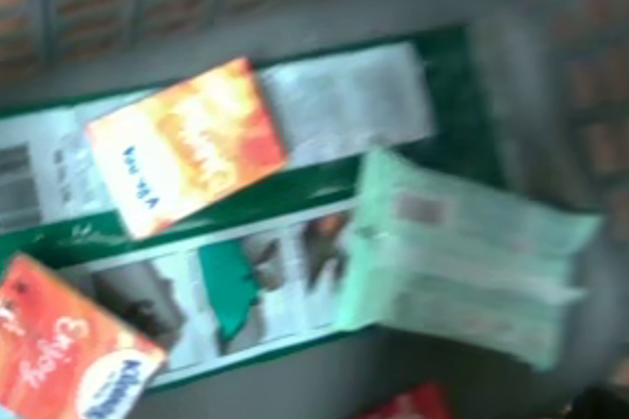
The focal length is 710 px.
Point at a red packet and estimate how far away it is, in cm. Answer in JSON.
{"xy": [46, 352], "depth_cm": 27.6}
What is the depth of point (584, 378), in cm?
36.1
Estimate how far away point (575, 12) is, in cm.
35.0
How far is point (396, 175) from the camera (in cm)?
33.6
